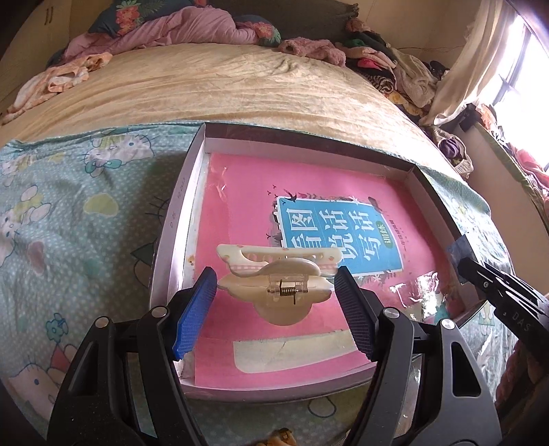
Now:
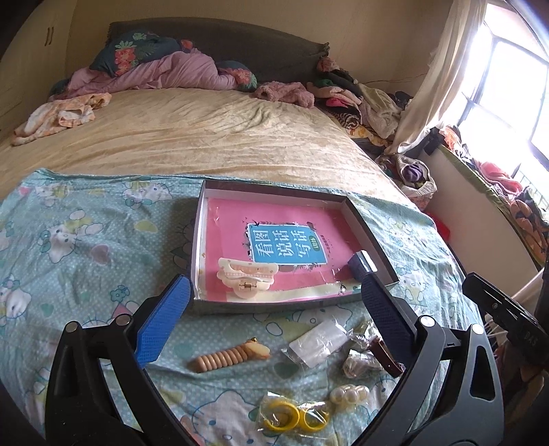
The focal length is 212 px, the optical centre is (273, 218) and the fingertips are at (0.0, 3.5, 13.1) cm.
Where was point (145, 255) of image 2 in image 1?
[88, 261]
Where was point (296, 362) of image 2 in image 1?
out of view
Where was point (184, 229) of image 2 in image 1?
[161, 207]
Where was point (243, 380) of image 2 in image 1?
out of view
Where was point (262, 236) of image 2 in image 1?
[303, 221]
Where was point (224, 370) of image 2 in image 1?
out of view
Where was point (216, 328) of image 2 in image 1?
[214, 413]
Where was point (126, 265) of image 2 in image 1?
[64, 276]
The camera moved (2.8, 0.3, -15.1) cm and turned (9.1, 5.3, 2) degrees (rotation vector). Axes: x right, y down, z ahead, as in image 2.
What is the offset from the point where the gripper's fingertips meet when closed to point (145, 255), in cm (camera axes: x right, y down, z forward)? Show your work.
In image 1: (88, 261)
Lens distortion: too large to triangulate
Estimated depth ≈ 24.2 cm
Right of the camera ≈ -17.2 cm
Down from the camera ≈ 4.9 cm
From the fingertips = (right, down, depth) − fingertips = (-17.2, 4.9, 24.2) − (0.0, 3.5, 13.1) = (-17.2, 1.4, 11.1) cm
Between the fingers? no
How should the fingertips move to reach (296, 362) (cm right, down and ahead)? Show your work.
In image 1: out of view, so can't triangulate
Estimated depth ≈ 18.8 cm
Right of the camera ≈ 2.4 cm
Down from the camera ≈ 15.4 cm
From the fingertips = (right, down, depth) − fingertips = (2.4, 15.4, 18.8) − (0.0, 3.5, 13.1) = (2.4, 11.9, 5.7) cm
Between the fingers? no
